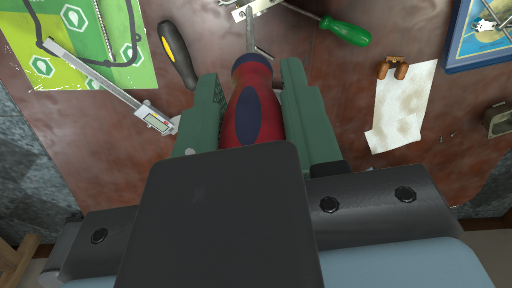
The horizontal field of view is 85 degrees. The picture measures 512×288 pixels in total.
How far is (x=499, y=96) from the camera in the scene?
538 mm

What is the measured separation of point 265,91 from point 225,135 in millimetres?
33

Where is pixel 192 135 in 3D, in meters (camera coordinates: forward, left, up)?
(0.113, 0.025, 0.003)

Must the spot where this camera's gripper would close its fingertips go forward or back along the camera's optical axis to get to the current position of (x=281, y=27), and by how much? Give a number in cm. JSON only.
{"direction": "forward", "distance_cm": 26.8}

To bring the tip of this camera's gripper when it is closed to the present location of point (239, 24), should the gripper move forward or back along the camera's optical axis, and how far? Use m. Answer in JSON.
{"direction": "forward", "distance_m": 0.260}

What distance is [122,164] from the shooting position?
22.82 inches

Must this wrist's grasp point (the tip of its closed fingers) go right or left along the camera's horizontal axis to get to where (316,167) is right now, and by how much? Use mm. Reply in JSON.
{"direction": "right", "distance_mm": 20}

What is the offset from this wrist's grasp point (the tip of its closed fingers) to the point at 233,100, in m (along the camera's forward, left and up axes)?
(-0.027, 0.009, -0.011)

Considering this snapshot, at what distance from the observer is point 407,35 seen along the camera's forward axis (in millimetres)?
446

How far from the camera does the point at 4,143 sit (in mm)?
1400

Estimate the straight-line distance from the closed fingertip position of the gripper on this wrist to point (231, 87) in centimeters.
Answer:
33.6

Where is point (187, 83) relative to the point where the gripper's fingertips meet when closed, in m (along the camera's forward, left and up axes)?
(0.289, 0.106, 0.064)

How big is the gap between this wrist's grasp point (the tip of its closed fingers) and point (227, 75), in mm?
326

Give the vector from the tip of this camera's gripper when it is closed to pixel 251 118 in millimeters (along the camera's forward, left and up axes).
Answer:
(-44, 0, -21)

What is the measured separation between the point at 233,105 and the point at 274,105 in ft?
0.059

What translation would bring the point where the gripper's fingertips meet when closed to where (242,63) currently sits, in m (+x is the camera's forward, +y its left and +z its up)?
(-0.002, 0.006, 0.013)

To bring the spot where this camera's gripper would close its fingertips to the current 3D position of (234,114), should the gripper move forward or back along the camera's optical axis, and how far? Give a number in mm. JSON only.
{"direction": "back", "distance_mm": 38}

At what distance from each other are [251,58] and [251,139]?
6.9 centimetres

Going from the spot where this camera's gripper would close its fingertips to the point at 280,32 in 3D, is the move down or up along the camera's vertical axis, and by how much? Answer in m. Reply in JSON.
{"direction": "up", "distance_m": 0.138}

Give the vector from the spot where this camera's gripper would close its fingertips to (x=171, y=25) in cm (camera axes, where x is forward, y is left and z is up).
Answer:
(23.3, 11.5, 13.2)
